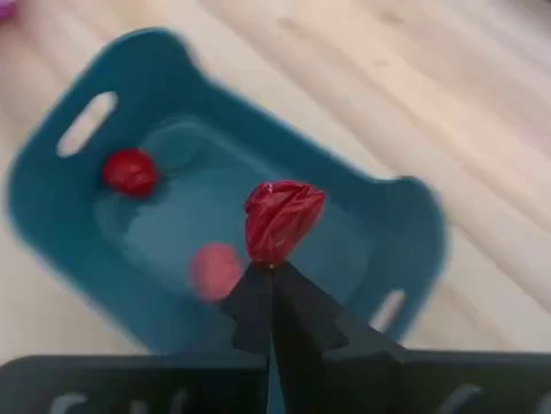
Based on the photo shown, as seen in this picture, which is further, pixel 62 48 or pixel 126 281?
pixel 62 48

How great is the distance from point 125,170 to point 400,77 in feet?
0.514

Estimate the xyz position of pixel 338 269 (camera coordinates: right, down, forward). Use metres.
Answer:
(0.030, 0.031, 0.186)

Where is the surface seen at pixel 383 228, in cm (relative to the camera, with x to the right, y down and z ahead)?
(4.9, 1.0, 17.5)

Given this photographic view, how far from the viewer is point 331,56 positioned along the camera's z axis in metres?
0.217

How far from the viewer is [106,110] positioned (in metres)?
0.208

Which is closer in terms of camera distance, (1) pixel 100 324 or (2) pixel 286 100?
(1) pixel 100 324

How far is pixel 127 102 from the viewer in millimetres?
173

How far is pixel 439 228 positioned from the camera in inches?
5.45

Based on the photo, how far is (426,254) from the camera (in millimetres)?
145

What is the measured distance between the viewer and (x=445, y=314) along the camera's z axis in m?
0.186

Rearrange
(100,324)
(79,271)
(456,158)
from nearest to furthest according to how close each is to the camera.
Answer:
(79,271), (100,324), (456,158)

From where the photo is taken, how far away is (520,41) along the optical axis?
0.719 feet

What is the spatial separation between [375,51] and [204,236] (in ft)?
0.465

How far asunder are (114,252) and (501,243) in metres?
0.192

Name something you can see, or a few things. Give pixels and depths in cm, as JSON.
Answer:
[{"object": "teal tupperware", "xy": [54, 189], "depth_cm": 15.7}]

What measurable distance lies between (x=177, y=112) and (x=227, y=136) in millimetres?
30

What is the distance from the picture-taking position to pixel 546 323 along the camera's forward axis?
0.186 meters
